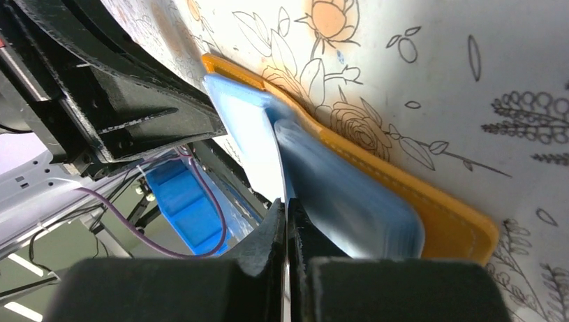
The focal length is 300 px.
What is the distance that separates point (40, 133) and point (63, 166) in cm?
2.2

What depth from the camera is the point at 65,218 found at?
0.796 m

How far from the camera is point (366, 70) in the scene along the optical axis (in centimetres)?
8.0

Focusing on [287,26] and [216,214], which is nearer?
[287,26]

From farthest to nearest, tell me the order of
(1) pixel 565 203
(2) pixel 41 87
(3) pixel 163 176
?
(3) pixel 163 176 → (2) pixel 41 87 → (1) pixel 565 203

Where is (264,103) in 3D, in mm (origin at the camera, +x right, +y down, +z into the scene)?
(-9, -25, 131)

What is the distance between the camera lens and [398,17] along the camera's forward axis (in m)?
0.063

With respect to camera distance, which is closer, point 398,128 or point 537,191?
point 537,191

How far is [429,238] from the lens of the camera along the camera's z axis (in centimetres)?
9.2

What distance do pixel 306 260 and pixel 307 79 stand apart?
0.062 metres

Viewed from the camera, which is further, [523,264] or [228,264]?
[523,264]

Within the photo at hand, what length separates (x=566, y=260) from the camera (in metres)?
0.062

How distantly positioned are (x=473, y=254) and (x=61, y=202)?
2.990ft

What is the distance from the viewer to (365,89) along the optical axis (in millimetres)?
84

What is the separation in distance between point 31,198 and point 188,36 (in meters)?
0.375

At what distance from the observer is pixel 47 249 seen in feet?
2.623

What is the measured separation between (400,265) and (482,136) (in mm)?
44

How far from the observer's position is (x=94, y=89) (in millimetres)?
182

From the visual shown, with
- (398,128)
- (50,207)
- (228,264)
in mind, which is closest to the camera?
(228,264)

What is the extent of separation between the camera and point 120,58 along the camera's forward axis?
17.4cm

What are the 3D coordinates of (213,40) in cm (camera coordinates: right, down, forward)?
(-3.7, -6.3, 15.8)

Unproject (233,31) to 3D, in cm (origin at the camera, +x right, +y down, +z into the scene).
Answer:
(-2.2, -5.6, 13.3)

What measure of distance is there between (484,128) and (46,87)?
0.645 ft
